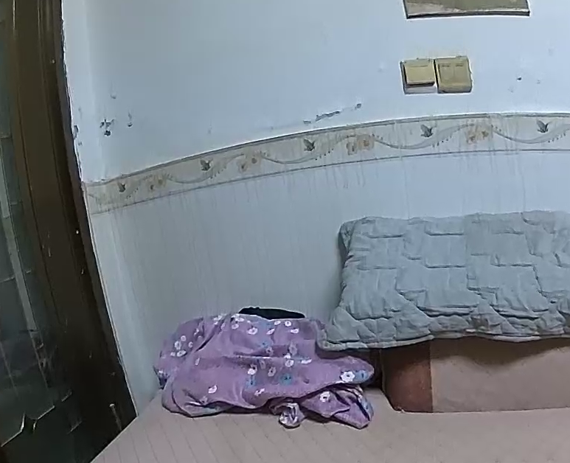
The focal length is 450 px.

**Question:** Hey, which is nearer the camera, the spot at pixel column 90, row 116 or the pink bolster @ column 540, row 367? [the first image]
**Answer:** the pink bolster @ column 540, row 367

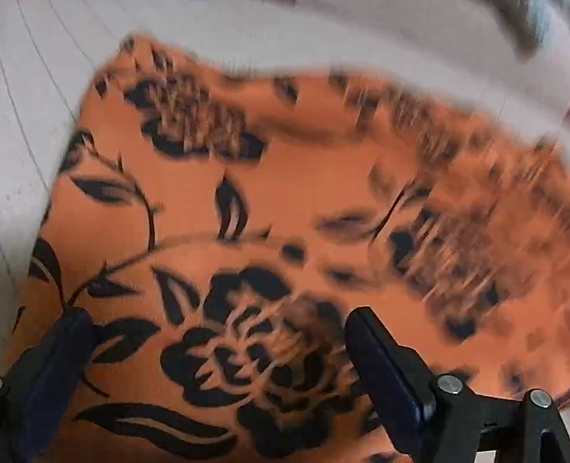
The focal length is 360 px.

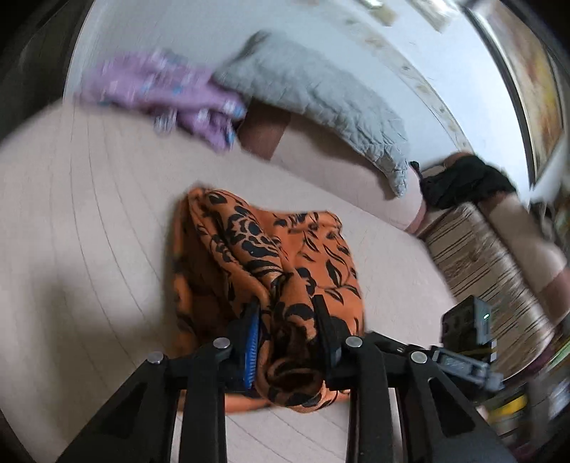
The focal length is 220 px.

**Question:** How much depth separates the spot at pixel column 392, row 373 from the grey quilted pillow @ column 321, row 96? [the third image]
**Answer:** 386 mm

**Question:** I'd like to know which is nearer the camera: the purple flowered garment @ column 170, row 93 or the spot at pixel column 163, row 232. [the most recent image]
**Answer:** the spot at pixel column 163, row 232

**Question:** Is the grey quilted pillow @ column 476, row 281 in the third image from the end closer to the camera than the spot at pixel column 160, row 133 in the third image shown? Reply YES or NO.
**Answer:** NO

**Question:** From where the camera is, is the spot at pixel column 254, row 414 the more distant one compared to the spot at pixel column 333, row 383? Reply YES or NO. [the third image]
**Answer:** YES

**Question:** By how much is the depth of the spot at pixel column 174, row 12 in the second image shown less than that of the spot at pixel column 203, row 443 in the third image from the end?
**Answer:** 455 mm

